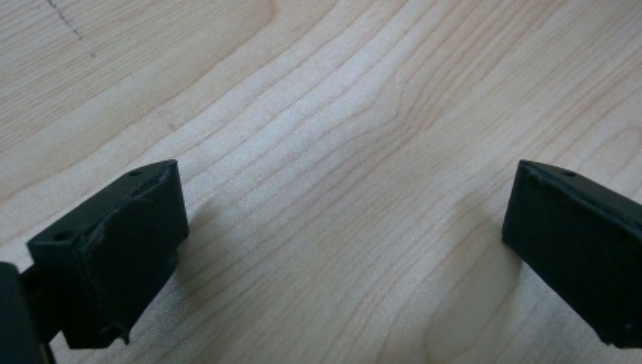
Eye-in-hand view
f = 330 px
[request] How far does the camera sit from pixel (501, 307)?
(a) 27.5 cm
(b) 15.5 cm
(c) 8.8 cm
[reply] (c)
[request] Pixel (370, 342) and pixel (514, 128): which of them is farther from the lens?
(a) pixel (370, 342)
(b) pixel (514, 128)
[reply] (b)
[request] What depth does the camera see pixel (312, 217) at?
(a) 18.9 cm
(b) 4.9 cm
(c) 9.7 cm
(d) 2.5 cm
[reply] (c)
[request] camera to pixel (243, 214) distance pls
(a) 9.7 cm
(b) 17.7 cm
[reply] (a)
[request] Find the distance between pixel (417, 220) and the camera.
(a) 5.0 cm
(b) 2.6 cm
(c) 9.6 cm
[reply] (c)
